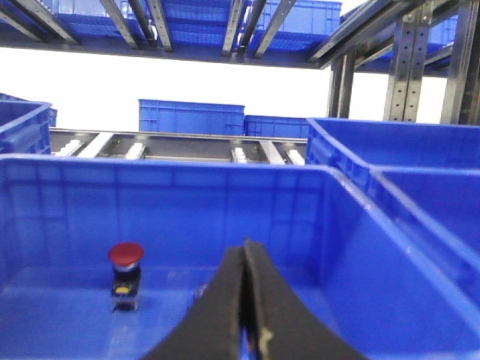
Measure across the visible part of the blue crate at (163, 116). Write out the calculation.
Physical size ≈ 35.9 cm
Edge pixels: (139, 114), (243, 120)
Size in the image = √((243 - 139)² + (120 - 114)²) = 104 px
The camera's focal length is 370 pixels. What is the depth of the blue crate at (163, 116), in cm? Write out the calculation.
Distance = focal length · physical size / size in the image = 370 · 35.9 / 104 = 127.7 cm
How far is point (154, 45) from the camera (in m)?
1.68
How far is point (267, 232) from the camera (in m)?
0.49
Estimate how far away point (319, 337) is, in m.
0.07
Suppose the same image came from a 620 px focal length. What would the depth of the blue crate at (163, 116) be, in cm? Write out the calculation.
Distance = focal length · physical size / size in the image = 620 · 35.9 / 104 = 214.0 cm
